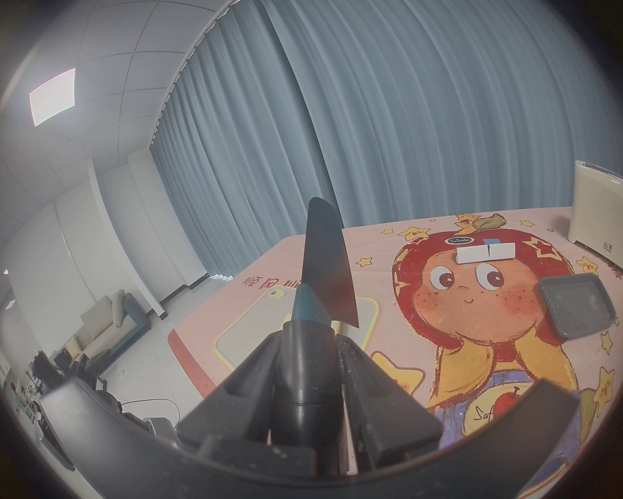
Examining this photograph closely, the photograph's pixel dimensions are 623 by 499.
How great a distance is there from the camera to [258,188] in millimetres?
1378

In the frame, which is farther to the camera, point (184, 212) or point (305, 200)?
point (184, 212)

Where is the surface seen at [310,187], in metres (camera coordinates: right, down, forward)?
(-0.004, -0.422, 1.115)

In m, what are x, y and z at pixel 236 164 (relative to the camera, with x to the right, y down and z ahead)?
(-0.672, -0.764, 1.341)

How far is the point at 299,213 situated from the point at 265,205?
14.15 inches

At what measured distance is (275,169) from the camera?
1198 mm

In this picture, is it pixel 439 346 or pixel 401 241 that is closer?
pixel 439 346

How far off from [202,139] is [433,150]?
78.71 inches

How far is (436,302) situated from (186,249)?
3.456m

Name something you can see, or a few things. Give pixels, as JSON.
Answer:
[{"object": "small dark plate", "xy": [576, 304]}]

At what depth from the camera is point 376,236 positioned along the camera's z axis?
45.5cm

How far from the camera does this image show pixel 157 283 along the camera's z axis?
7.709 ft

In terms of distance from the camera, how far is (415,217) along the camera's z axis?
895mm

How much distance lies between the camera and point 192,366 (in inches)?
9.05

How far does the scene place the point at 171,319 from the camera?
1.964 meters

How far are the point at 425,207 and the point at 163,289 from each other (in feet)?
12.613

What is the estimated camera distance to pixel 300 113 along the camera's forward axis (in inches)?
34.59

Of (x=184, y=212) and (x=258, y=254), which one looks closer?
(x=258, y=254)
